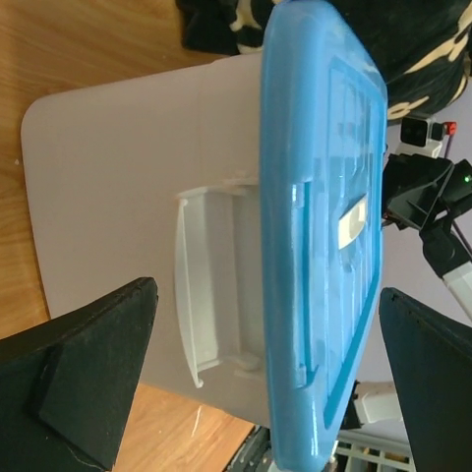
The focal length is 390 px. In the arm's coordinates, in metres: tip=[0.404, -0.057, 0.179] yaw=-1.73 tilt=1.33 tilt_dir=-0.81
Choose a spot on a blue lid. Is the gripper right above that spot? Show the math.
Blue lid: pixel (324, 88)
Where the gripper would land: (184, 281)
Offset right in the image ≈ 0.012 m
Offset up in the image ≈ 0.081 m
Image right, in the arm's axes = (cos(yaw), sin(yaw)) = (cos(-1.73), sin(-1.73)) = (-0.159, -0.987)
Image up, in the arm's axes = (-sin(yaw), cos(yaw)) = (0.987, -0.159)
Move = offset right * image right + offset up * image up = 0.012 * (-0.159, -0.987) + 0.081 * (0.987, -0.159) = (0.078, -0.025) m
Goal = tip + move = (0.404, -0.057) + (0.078, -0.025) = (0.482, -0.082) m
Distance to move = sqrt(0.078^2 + (-0.025)^2) = 0.082 m
Lined up (within 0.02 m)? 0.082 >= 0.02, so no
